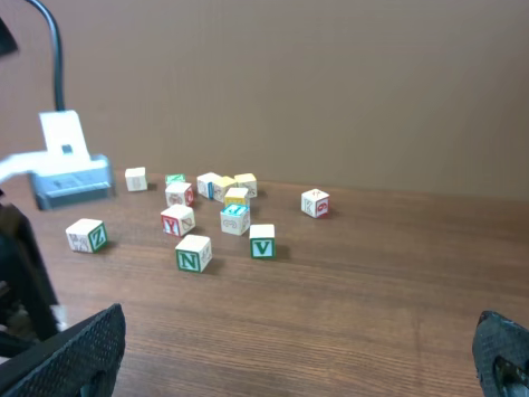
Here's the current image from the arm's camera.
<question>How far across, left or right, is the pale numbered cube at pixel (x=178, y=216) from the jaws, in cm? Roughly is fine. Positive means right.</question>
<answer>-16</answer>
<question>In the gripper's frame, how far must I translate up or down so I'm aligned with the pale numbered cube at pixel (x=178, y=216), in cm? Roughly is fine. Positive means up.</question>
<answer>-15</answer>
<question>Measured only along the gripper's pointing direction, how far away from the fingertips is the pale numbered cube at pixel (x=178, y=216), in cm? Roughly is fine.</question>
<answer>35</answer>
